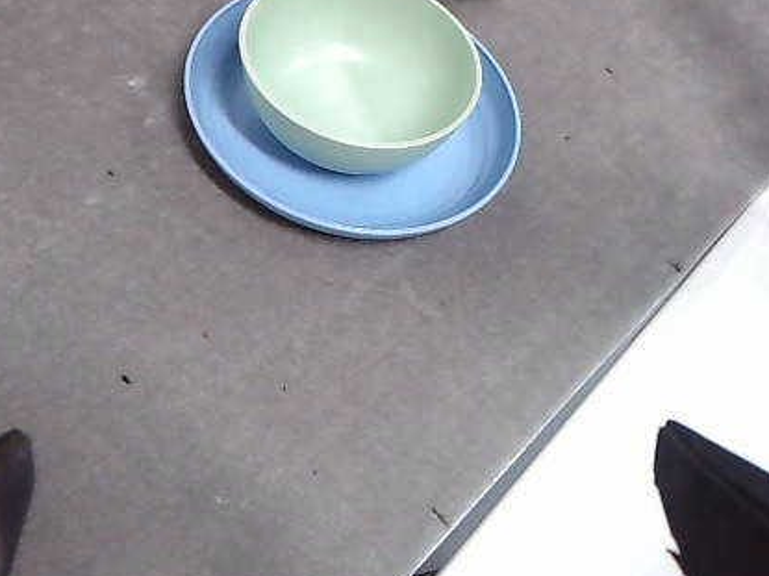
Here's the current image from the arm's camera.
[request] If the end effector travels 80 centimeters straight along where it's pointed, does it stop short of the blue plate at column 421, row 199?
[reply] no
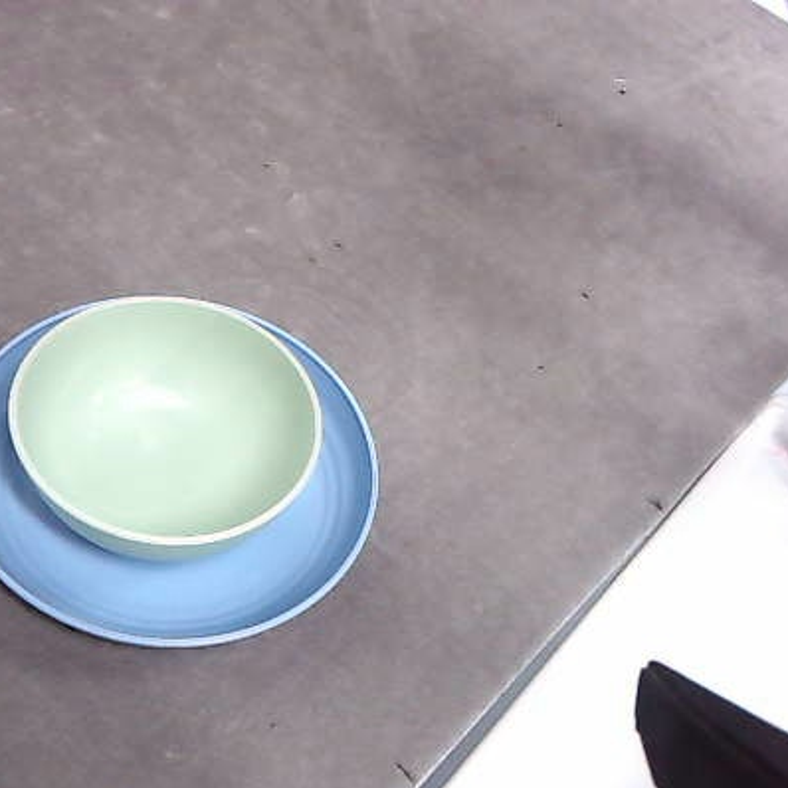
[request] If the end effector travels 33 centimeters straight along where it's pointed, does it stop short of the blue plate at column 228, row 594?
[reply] no
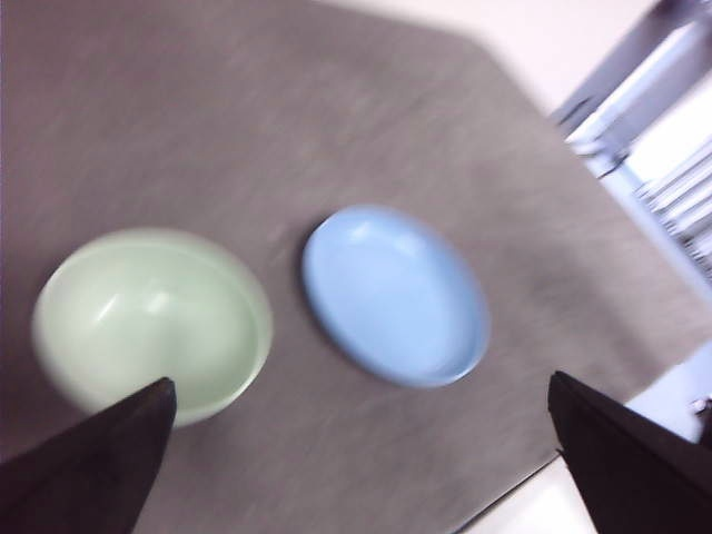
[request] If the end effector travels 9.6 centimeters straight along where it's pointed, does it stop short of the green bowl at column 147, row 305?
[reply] yes
